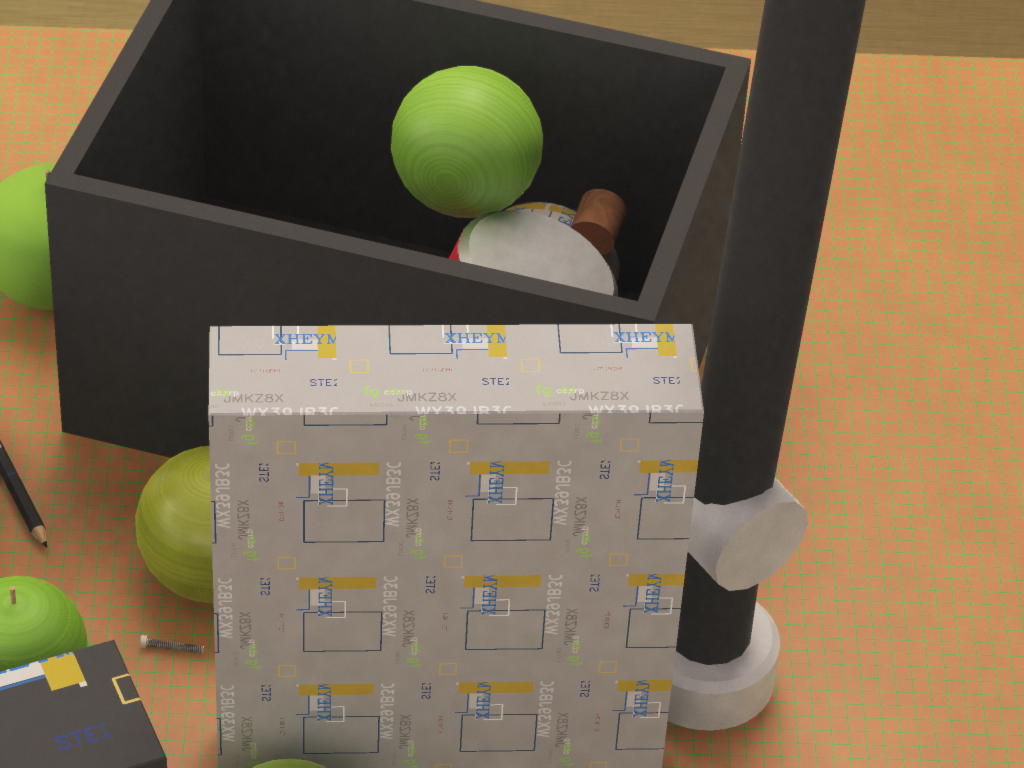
- What's the length of the vector from the bolt at x=169, y=645 to pixel x=55, y=406 (metres)?
- 0.18 m
- Taking the box at x=449, y=542 as the reference, how far behind it is the cylinder at x=600, y=218 in depth (metres)?
- 0.29 m
- Could you estimate how far the bolt at x=169, y=645 is from the camera (metres)?
- 1.65 m
- Estimate the camera's range to pixel x=55, y=406. Measure in metres.
- 1.77 m
- Compare pixel x=486, y=686 with pixel x=496, y=1: which one is closer to the camera?
- Pixel x=486, y=686
- How far off is pixel x=239, y=231 from whoever took this picture (metres)?
- 1.62 m
- Looking at this photo, what's the depth of pixel x=179, y=90 (metres)?
- 1.79 m
- At what distance from the camera does pixel x=339, y=673 appear (metres)?
- 1.52 m
